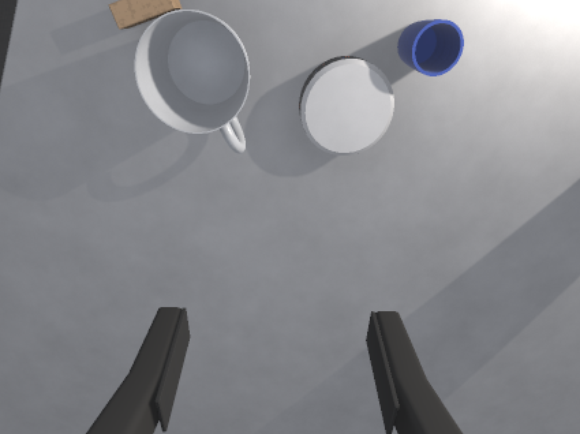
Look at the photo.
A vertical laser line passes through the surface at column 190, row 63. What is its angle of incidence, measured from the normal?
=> 0°
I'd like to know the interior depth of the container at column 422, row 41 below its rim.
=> 52 mm
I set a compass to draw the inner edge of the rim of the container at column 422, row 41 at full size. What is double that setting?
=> 36 mm
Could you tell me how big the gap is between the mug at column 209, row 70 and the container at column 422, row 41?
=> 131 mm
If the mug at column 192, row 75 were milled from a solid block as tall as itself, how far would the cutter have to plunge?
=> 80 mm
